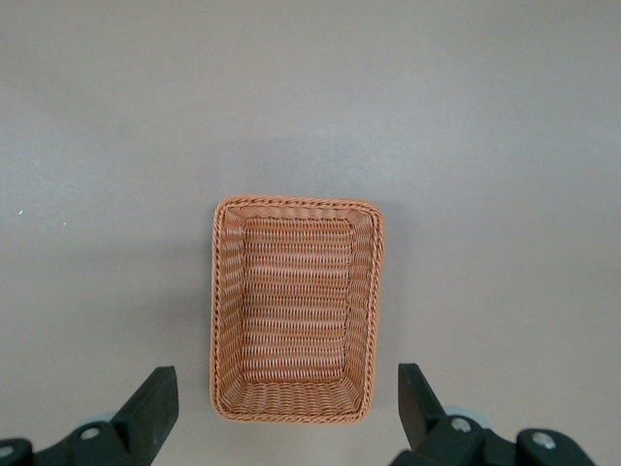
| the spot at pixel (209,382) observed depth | 606 millimetres |
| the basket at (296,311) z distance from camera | 596 millimetres |
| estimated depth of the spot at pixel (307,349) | 604 millimetres |
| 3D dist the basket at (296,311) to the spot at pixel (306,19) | 441 millimetres |
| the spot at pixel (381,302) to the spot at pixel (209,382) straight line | 308 millimetres |
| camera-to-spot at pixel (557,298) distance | 609 millimetres |
